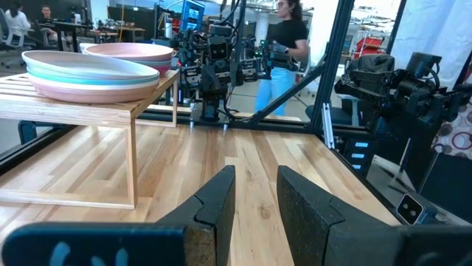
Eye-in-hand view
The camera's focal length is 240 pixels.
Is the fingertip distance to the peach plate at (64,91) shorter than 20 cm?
no
